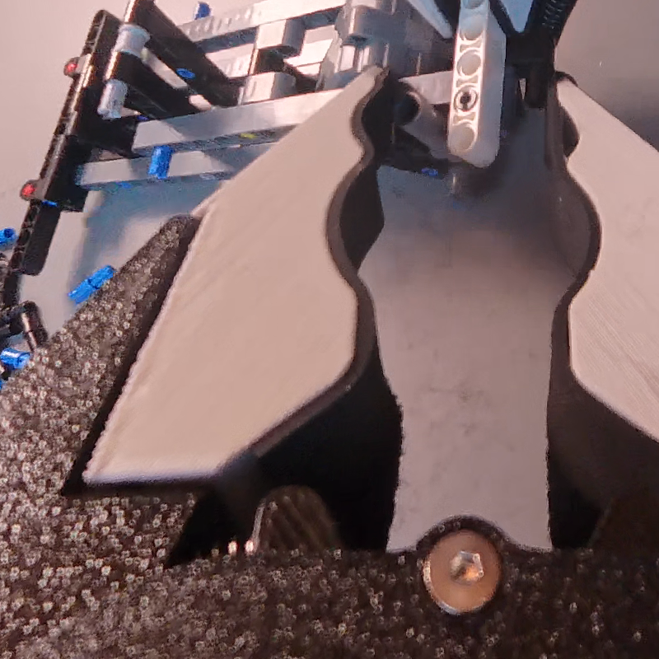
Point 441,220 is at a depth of 19 cm.
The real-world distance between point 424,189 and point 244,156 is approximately 5 cm.
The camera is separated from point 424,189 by 19 cm.
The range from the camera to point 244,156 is 19 cm.
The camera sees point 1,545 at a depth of 7 cm.
